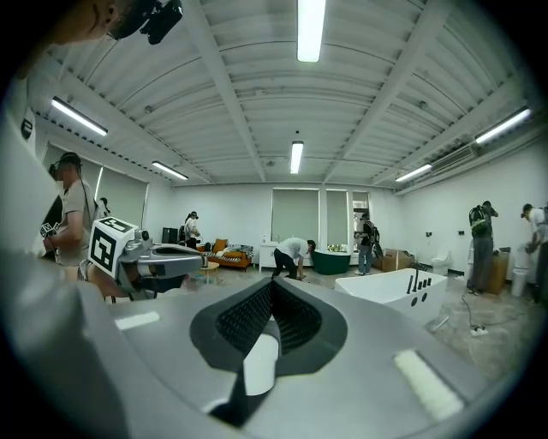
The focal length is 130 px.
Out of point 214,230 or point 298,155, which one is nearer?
point 298,155

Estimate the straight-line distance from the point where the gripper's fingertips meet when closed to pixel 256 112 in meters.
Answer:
2.221

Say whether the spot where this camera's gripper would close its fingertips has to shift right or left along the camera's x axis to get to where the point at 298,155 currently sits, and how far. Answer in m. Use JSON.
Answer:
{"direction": "right", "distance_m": 0.448}

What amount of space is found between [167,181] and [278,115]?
4839mm

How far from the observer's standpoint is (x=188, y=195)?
4.387 m

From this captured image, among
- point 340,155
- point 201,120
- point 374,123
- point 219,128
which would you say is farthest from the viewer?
point 340,155

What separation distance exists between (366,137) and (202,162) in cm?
385.8

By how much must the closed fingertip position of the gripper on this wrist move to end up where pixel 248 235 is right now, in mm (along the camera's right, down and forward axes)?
(-826, 555, 4019)

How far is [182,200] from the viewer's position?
14.378ft

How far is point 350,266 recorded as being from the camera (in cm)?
366.9

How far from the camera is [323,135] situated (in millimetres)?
2086

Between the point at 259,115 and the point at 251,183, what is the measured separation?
270.4 centimetres

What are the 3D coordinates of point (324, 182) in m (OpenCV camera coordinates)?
(1.550, -1.075, 3.834)

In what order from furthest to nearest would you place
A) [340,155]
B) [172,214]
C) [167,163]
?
[172,214], [167,163], [340,155]

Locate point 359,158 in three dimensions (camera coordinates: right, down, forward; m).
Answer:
(2.039, -1.406, 2.645)

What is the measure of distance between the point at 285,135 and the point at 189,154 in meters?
2.321

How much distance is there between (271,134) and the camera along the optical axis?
2124 mm

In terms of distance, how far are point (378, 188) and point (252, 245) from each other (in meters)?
4.834

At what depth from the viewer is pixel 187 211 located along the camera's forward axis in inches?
170.17

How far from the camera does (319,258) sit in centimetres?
328.9

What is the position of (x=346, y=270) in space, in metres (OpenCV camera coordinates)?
(1.968, 1.477, 3.138)

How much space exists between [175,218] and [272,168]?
4096mm

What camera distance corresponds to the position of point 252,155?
2.552 meters

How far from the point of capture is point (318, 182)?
3.915 meters

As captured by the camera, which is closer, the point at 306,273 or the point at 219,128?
the point at 219,128

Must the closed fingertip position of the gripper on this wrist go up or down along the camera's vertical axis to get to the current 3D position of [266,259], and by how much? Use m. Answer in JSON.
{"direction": "down", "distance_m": 1.134}
